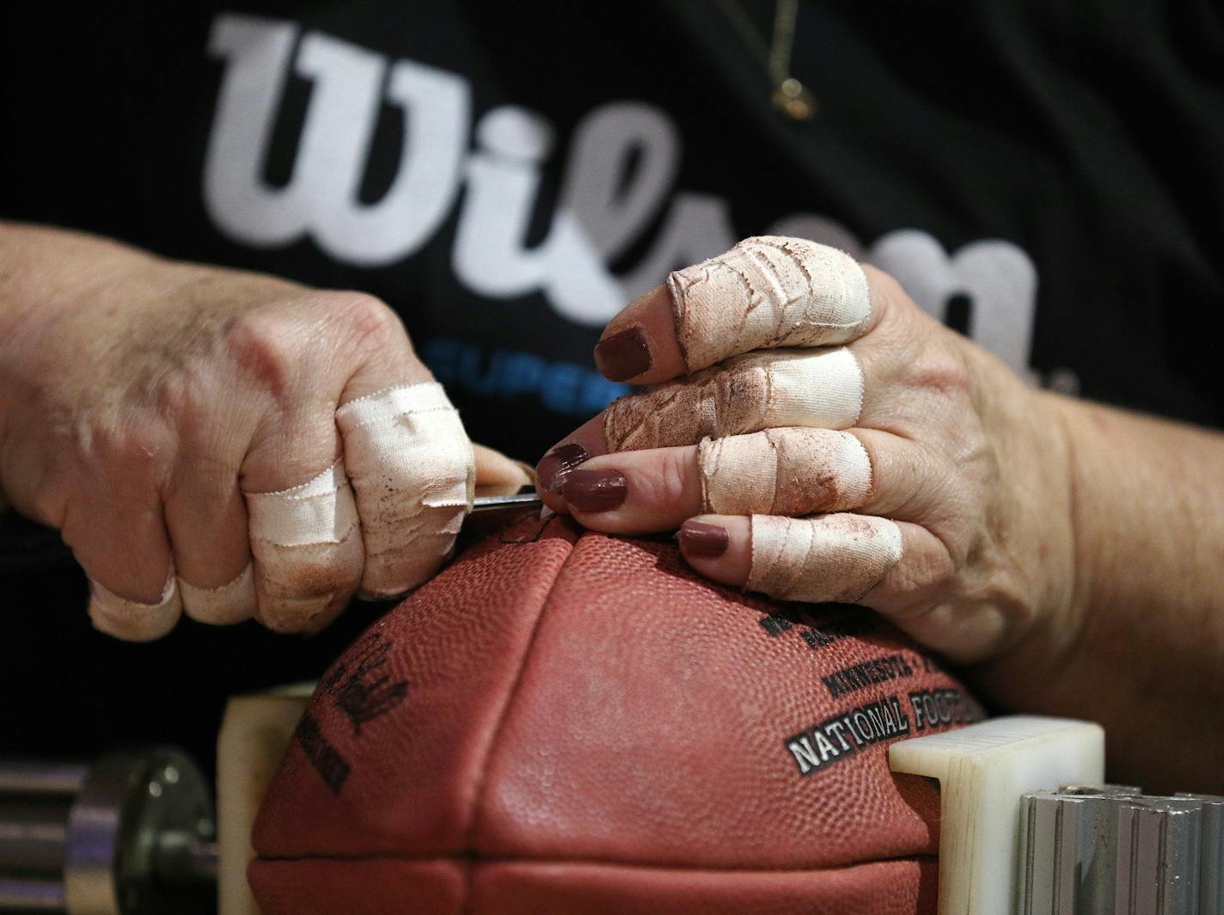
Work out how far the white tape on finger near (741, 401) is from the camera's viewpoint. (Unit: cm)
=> 41.9 cm
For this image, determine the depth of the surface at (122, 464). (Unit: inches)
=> 17.3 in
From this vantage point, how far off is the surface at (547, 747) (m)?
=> 0.363 m
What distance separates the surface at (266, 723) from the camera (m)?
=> 0.443 m
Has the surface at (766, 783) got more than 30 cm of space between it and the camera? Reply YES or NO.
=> YES
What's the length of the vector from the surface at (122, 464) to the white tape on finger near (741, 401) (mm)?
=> 162 mm
